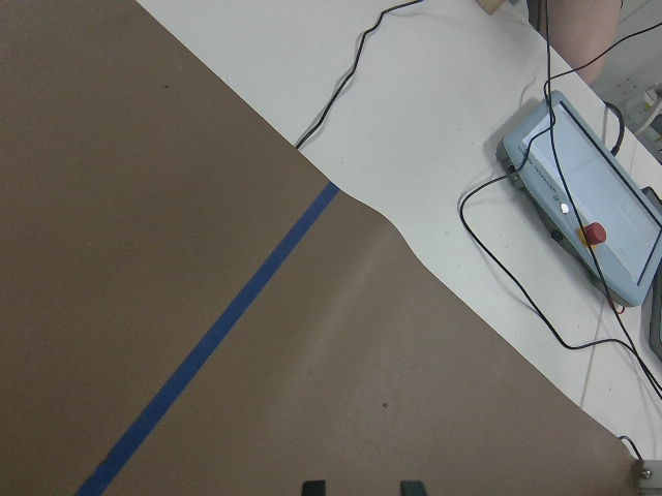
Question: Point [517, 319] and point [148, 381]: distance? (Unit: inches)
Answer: 17.8 inches.

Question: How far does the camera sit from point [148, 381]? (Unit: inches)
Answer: 10.3 inches.

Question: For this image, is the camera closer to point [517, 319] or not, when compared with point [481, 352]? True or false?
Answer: False.

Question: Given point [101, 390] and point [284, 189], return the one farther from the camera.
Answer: Point [284, 189].

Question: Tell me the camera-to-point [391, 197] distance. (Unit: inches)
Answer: 21.6 inches.

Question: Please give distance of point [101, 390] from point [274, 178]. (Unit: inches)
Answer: 7.0 inches.

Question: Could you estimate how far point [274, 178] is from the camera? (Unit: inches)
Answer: 13.8 inches.

